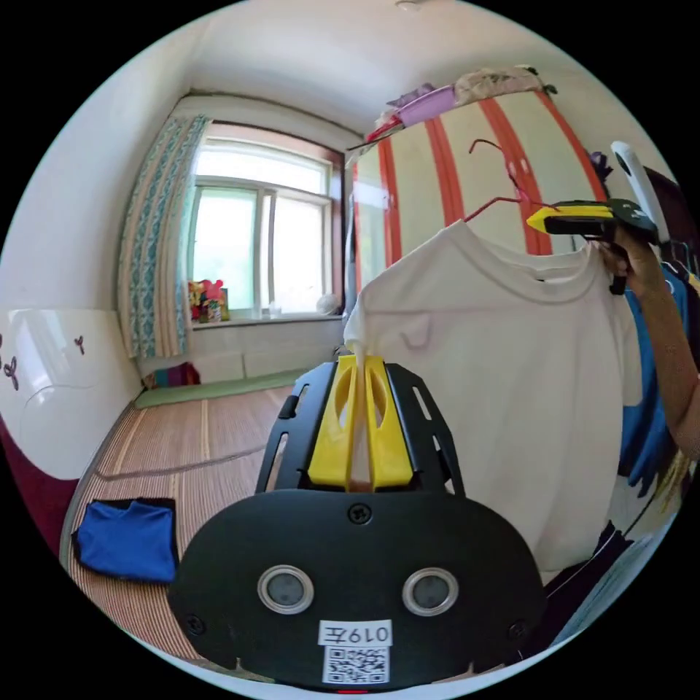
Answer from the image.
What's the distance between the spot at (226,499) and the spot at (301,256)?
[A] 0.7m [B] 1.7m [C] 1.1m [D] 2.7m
D
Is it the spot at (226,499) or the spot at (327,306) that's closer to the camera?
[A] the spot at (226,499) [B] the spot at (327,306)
A
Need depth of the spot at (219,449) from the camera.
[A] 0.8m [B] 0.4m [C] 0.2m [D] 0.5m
A
